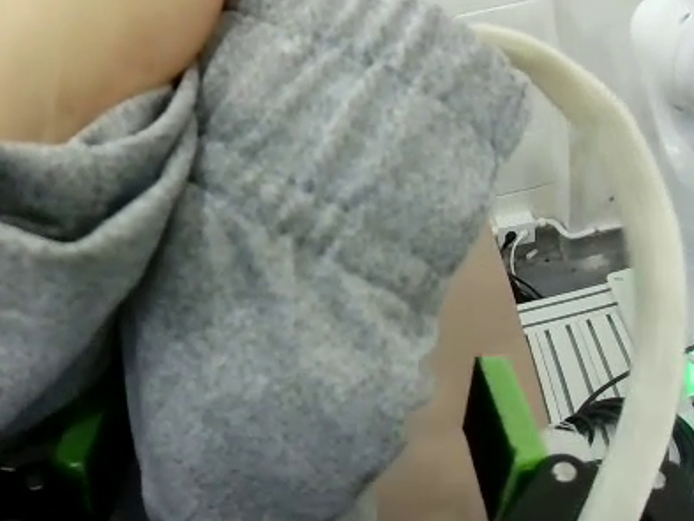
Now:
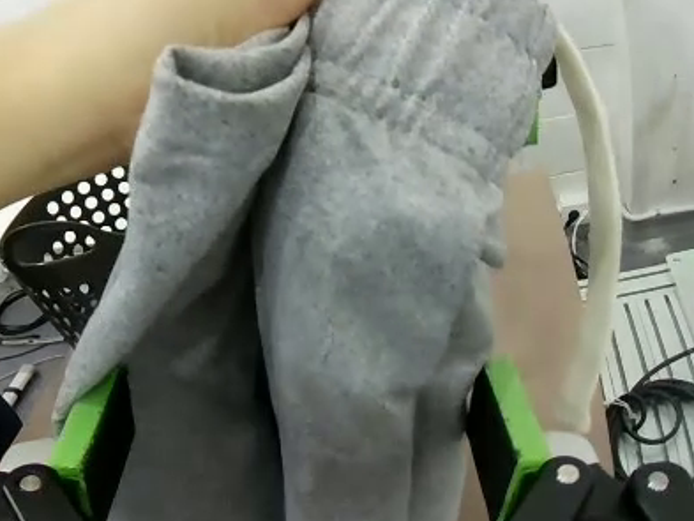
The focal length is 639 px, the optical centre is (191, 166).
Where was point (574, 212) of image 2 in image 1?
[511, 233]
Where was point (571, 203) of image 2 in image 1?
[507, 225]
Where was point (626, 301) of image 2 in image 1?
[567, 322]
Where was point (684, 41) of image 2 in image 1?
[617, 60]
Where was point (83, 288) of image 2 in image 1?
hidden
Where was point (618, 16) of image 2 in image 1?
[551, 39]
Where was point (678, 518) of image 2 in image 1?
on the gripper
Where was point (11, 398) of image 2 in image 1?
out of view
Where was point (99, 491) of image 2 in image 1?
on the gripper
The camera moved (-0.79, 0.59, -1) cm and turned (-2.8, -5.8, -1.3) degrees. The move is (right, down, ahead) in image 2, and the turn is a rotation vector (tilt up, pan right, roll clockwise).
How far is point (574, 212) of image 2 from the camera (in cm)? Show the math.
Same point in image 1: (511, 233)
Lens distortion: too large to triangulate
Estimated depth ~ 162.5 cm
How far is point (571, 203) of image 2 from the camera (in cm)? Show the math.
Same point in image 1: (507, 225)
Lens distortion: too large to triangulate
Estimated depth ~ 168.1 cm
